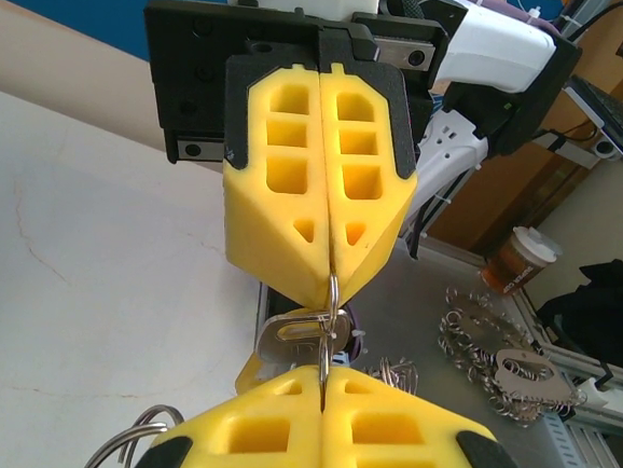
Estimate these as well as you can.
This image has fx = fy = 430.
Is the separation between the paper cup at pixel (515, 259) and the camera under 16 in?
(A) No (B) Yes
(A) No
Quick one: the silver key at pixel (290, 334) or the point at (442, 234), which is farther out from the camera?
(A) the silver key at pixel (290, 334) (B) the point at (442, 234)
(B) the point at (442, 234)
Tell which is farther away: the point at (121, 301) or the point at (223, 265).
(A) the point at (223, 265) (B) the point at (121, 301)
(A) the point at (223, 265)
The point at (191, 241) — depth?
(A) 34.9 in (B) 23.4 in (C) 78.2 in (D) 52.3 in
(B) 23.4 in
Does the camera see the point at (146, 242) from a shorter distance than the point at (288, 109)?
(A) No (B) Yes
(A) No
